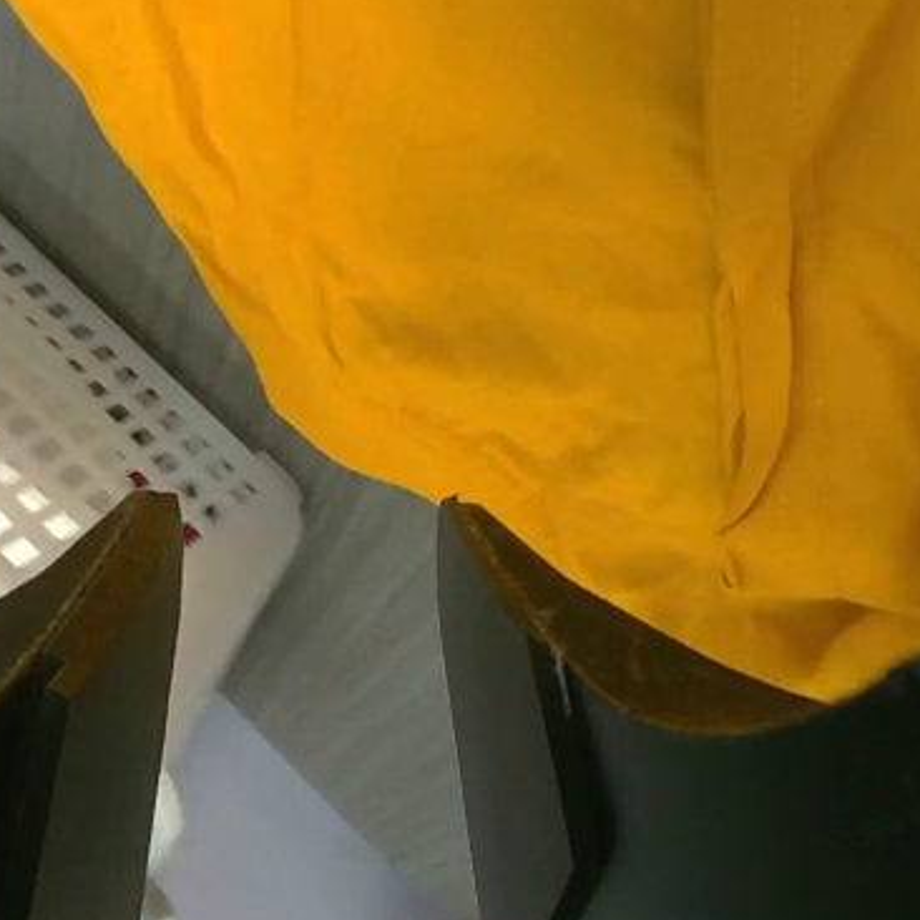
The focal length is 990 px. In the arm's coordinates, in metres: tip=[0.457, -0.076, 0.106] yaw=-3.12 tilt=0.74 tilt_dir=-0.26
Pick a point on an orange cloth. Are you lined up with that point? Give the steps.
Orange cloth: at (637, 154)
Where the gripper would land if it went straight down: (590, 280)
Error right in the picture ≈ 0.004 m
Error up in the picture ≈ 0.028 m
Picture right, in the arm's axes = (cos(yaw), sin(yaw)) = (cos(-3.12), sin(-3.12)) = (-1.000, -0.022)
Picture up, in the arm's axes = (-sin(yaw), cos(yaw)) = (0.022, -1.000)
Move = error right × picture right + error up × picture up = 0.004 × (-1.000, -0.022) + 0.028 × (0.022, -1.000) = (-0.003, -0.028) m
Target = tip + move = (0.457, -0.076) + (-0.003, -0.028) = (0.454, -0.104) m
Length of the move = √((-0.003)² + (-0.028)²) = 0.028 m
Lined up (within 0.02 m)? 0.028 ≥ 0.02, so no
